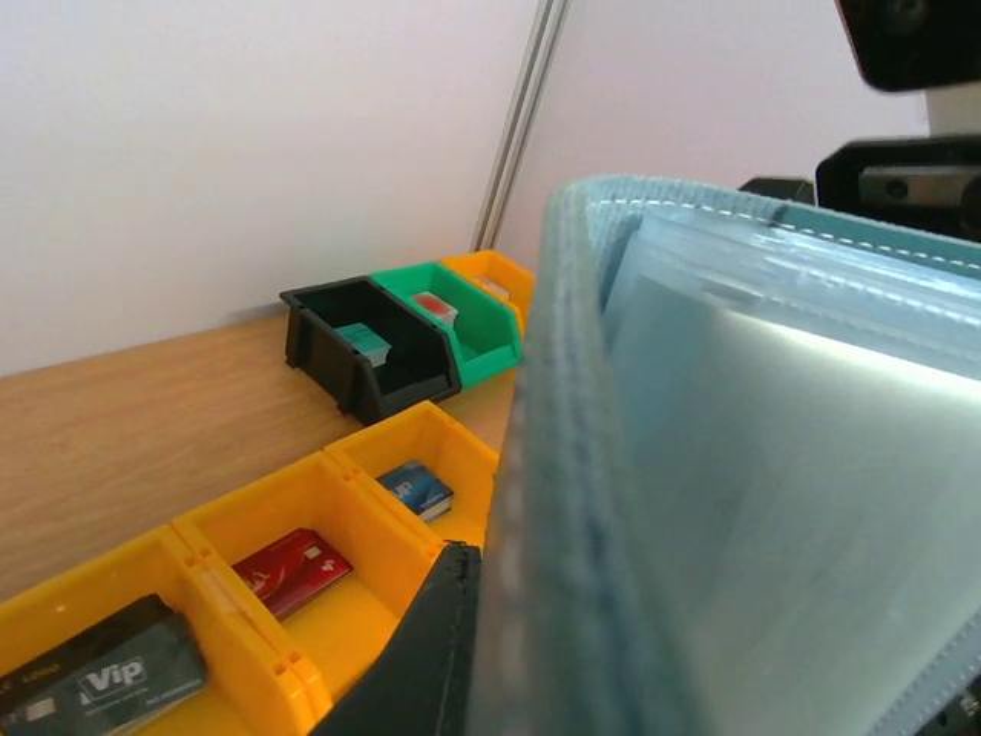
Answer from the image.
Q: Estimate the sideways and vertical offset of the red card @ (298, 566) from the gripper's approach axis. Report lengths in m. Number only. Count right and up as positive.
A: (-0.145, -0.258)
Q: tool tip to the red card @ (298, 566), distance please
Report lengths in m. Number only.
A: 0.395
